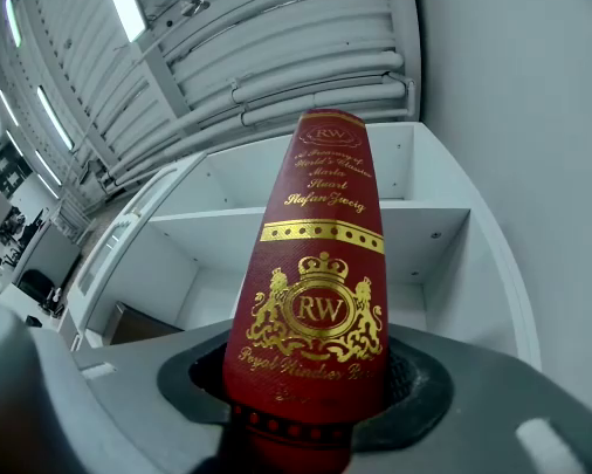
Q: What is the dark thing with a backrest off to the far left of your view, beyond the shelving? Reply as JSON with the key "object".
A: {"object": "chair"}
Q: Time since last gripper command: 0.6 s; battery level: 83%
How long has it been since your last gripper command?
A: It has been 0.6 s since my last gripper command.
Q: Guess how far pixel (342, 118) is from the lens.
A: ~12.1 centimeters
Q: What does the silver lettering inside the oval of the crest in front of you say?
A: It says RW, but it's gold, not silver.
Q: Is the white shelf at pixel (449, 235) further away from the camera than pixel (174, 187)?
A: nope
Q: From this vantage point, how far off is pixel (315, 203)?
A: ~9.0 centimeters
Q: Tell me the distance from the viewpoint to the red book at pixel (319, 267).
A: ~7.4 centimeters
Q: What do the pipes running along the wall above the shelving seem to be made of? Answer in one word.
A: Metal
